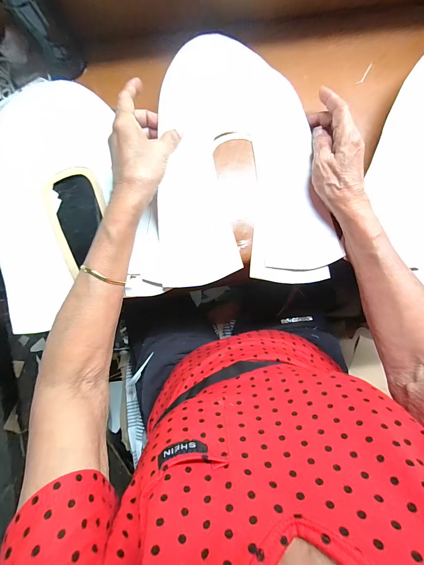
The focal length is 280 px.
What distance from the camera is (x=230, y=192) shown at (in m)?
0.361

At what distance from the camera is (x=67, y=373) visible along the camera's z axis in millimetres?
249

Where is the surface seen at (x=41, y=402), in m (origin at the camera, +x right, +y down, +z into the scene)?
(-0.151, 0.106, 0.244)

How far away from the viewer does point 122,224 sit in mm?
271

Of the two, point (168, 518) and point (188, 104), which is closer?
point (168, 518)

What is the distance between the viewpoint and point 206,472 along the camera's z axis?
194mm

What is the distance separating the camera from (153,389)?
44.6 centimetres

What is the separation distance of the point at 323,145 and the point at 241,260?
0.163 m

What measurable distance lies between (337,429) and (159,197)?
0.296m

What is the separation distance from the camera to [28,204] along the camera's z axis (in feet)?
1.201

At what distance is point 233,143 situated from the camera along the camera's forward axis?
1.199 ft

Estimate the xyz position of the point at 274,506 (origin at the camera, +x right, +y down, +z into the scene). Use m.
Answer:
(0.038, 0.136, 0.167)

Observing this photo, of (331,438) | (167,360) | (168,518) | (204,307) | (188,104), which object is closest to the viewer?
(168,518)

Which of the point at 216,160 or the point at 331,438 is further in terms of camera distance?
the point at 216,160

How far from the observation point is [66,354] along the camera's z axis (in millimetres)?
251

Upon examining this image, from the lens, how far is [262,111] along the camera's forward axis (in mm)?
354

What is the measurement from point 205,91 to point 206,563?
430 millimetres

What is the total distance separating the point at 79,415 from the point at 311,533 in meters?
0.183

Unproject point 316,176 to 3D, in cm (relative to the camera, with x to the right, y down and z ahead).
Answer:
(12.2, -12.4, 32.1)

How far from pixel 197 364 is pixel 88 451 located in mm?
188

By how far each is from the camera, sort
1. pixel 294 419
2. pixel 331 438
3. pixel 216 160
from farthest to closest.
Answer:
pixel 216 160 > pixel 294 419 > pixel 331 438

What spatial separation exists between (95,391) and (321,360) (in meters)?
0.297
